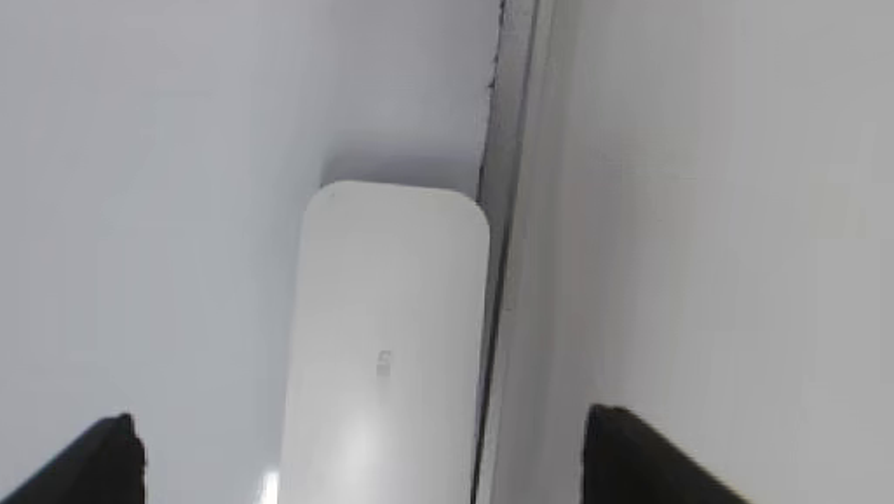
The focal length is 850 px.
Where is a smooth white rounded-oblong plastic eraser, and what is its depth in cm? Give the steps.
Pixel: (391, 271)
Edges: (289, 376), (477, 391)
Size in the image = √((477 − 289)² + (391 − 376)²) = 189 px
Physical size ≈ 6.4 cm
Distance from the camera = focal length × physical size ÷ size in the image = 850 × 6.4 ÷ 189 = 28.8 cm
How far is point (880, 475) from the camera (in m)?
0.304
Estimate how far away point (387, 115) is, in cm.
30.8
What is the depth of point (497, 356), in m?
0.308
